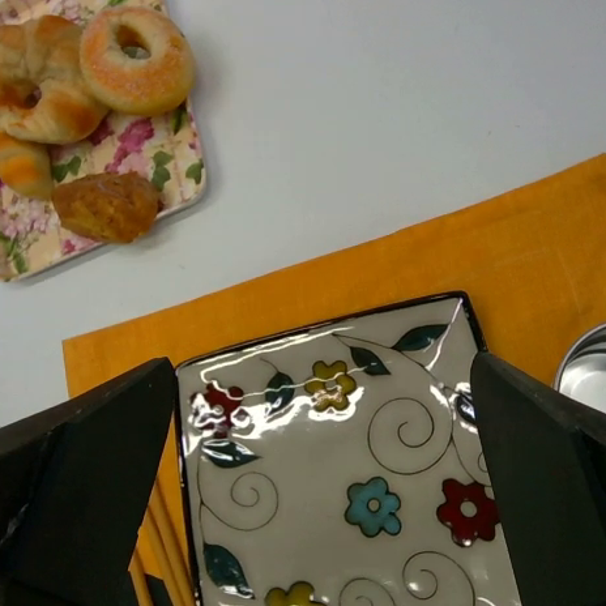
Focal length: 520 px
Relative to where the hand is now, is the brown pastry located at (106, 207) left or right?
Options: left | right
left
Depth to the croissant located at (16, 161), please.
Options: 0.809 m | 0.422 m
0.422 m
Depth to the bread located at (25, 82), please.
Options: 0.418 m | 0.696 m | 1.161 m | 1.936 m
0.418 m
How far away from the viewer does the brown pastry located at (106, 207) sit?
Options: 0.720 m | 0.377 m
0.377 m
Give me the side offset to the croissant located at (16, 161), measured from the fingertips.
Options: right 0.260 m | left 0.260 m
left 0.260 m
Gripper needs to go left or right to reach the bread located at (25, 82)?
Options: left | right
left
